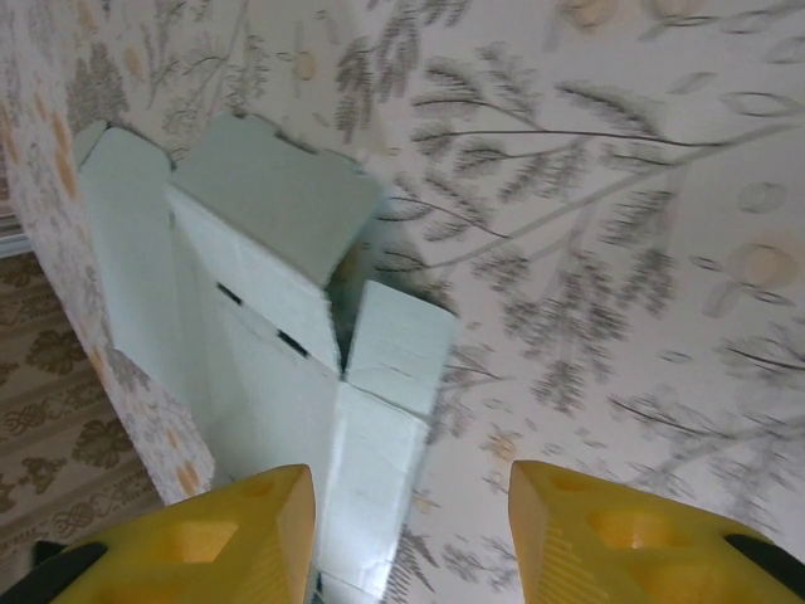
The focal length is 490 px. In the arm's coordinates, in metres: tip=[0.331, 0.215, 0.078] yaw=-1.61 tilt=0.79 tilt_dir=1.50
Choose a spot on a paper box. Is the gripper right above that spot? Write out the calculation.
Paper box: at (271, 189)
Spot straight below the gripper: (576, 362)
Error right in the image: about -0.118 m
Error up in the image: about 0.036 m
Image right, in the arm's axes = (cos(yaw), sin(yaw)) = (cos(-1.61), sin(-1.61)) = (-0.039, -0.999)
Image up, in the arm's axes = (-sin(yaw), cos(yaw)) = (0.999, -0.039)
Move = error right * image right + error up * image up = -0.118 * (-0.039, -0.999) + 0.036 * (0.999, -0.039) = (0.041, 0.116) m
Target = tip + move = (0.331, 0.215) + (0.041, 0.116) = (0.372, 0.331) m
Distance to move = sqrt(0.041^2 + 0.116^2) = 0.123 m
Lined up (within 0.02 m)? 0.123 >= 0.02, so no
